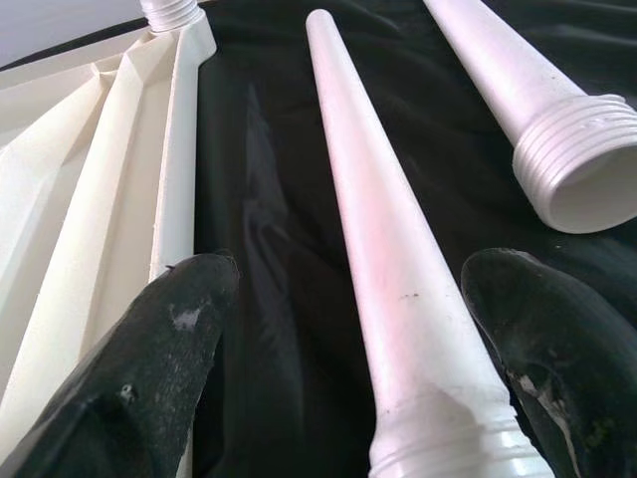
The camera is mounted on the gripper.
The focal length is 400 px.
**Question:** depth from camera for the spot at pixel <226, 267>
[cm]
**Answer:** 9.3 centimetres from the camera.

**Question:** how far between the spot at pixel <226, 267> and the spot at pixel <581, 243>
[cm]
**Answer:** It's about 15.4 centimetres.

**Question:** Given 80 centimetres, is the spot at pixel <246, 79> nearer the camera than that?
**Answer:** yes

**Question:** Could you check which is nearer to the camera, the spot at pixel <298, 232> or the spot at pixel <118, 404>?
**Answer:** That's the spot at pixel <118, 404>.

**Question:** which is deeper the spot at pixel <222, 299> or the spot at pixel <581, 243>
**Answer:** Farther: the spot at pixel <581, 243>

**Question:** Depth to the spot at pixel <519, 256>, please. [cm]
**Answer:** I'd say 8.7 centimetres.

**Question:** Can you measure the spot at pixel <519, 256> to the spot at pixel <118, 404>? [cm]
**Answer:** I get 8.1 centimetres.

